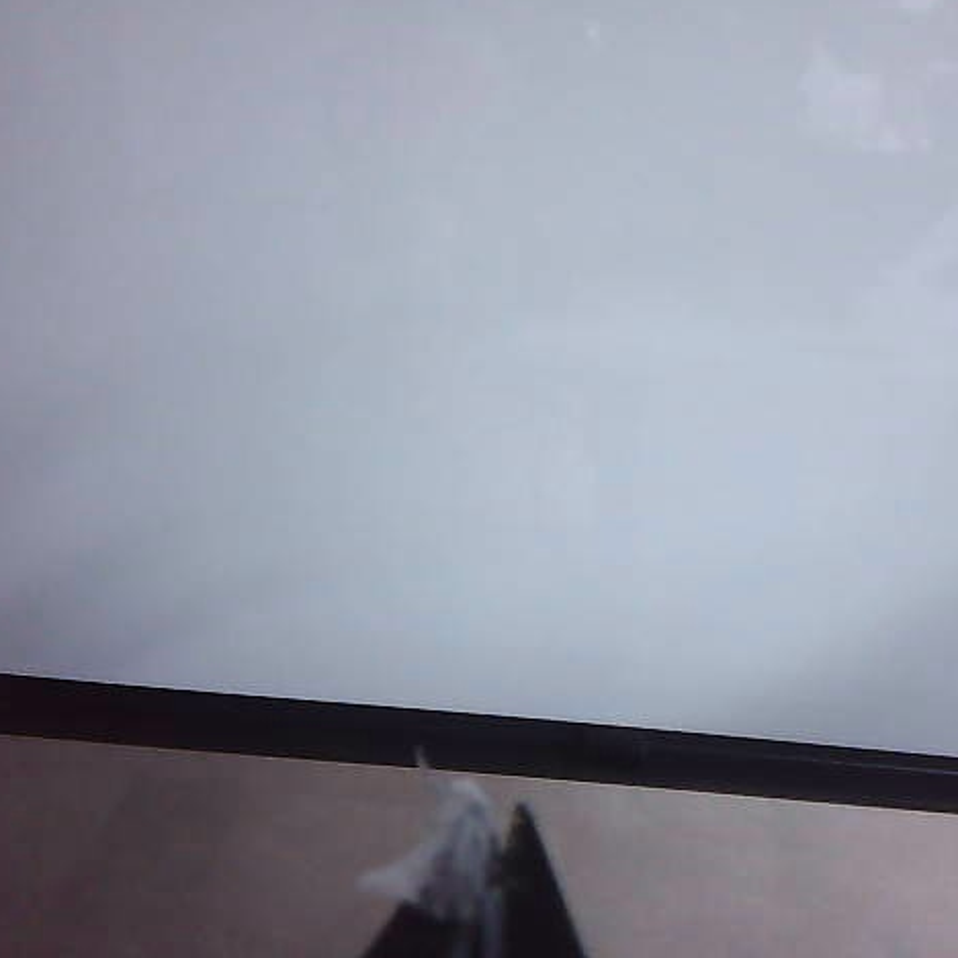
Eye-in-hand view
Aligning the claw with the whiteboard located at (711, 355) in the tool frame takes 6 cm to the right and 7 cm down.
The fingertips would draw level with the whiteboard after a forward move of 31 cm.
